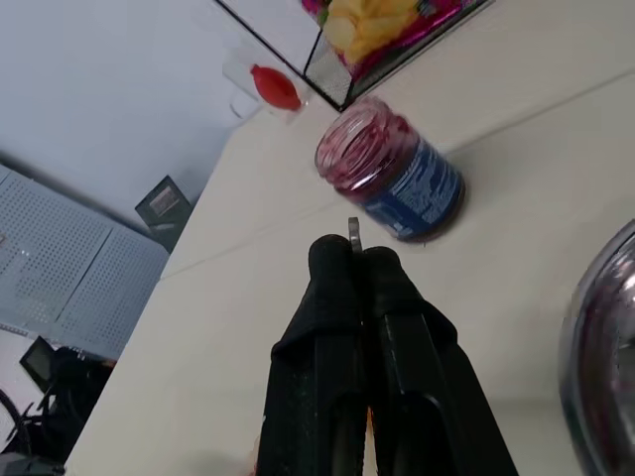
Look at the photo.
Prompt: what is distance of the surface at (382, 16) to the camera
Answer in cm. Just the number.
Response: 38.6

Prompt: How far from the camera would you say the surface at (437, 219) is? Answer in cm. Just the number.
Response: 23.8

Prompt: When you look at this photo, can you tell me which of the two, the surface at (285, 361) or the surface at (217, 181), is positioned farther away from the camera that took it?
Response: surface at (217, 181)

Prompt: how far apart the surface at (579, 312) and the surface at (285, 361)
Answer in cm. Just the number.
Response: 12.5

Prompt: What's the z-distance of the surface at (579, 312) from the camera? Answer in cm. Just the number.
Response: 14.0

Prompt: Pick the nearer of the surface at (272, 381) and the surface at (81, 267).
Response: surface at (272, 381)

